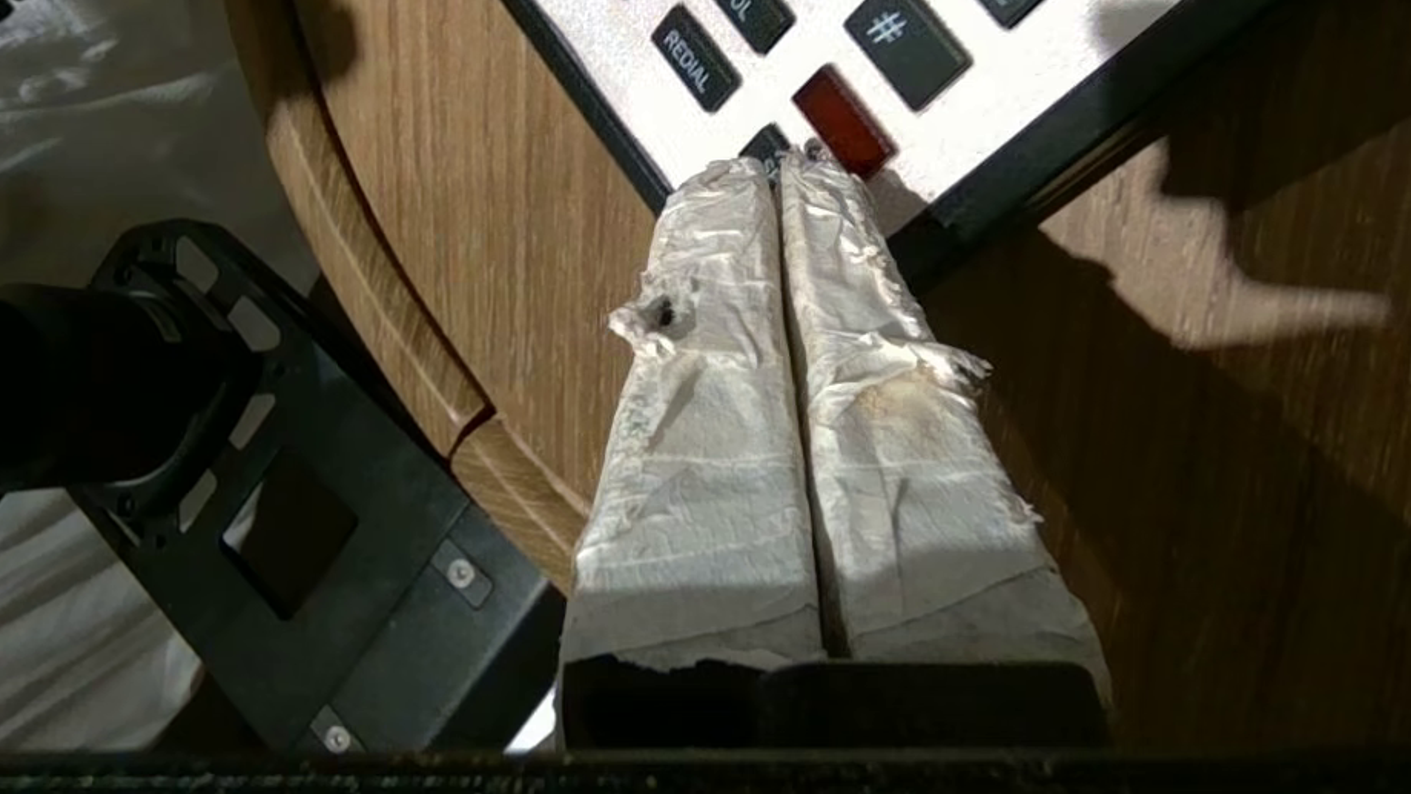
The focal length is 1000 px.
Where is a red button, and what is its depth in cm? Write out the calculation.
Location: (828, 105)
Endpoints: (810, 81), (878, 170)
Span in the image = √((878 − 810)² + (170 − 81)²) = 112 px
Physical span ≈ 1.6 cm
Depth = focal length × physical span ÷ span in the image = 1000 × 1.6 ÷ 112 = 14.3 cm
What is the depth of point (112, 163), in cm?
47.9
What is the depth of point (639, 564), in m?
0.072
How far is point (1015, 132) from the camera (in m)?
0.123
